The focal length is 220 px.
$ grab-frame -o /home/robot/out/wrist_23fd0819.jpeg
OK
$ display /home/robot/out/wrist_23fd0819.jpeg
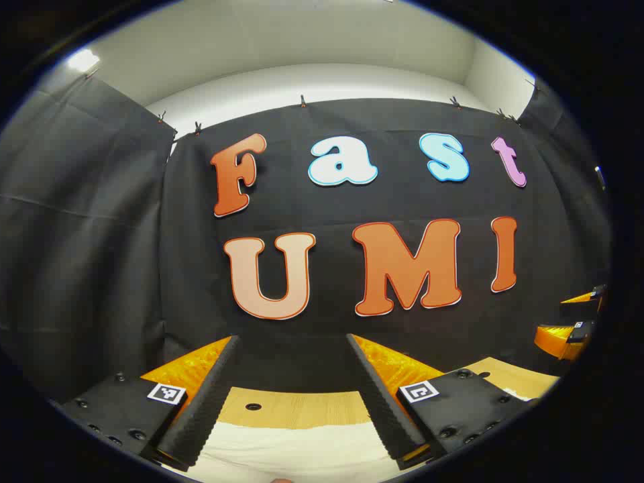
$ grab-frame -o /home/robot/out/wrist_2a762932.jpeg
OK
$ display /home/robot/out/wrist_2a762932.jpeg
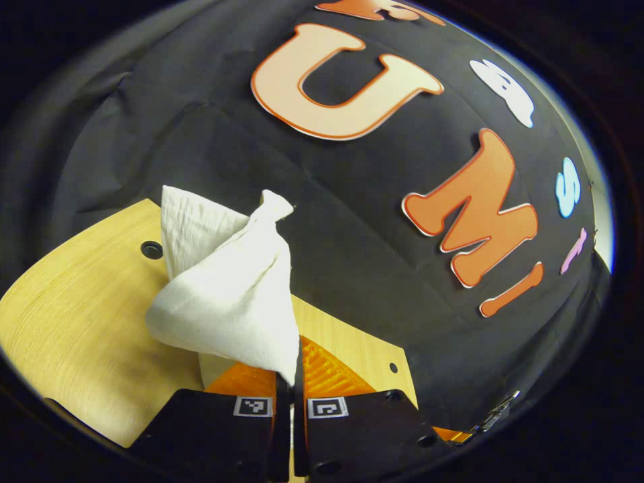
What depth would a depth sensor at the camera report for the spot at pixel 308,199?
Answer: Around 43.2 centimeters
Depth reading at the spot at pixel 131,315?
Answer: Around 22.7 centimeters
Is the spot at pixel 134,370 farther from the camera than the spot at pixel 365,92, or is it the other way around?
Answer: The spot at pixel 365,92
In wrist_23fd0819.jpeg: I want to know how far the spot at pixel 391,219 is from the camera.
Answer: Around 62.3 centimeters
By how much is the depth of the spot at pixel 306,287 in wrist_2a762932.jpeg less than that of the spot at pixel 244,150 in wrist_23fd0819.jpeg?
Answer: 10.8 centimeters
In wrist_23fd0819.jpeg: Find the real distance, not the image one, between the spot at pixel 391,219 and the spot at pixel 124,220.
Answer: Around 83.3 centimeters
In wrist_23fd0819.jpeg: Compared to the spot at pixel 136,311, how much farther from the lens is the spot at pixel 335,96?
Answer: Around 38.4 centimeters
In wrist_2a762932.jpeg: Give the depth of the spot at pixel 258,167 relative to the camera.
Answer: Around 40.5 centimeters
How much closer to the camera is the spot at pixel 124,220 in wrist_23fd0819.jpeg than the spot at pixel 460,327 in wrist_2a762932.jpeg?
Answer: 15.7 centimeters
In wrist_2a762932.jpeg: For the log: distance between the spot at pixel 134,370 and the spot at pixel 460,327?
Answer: Around 91.0 centimeters
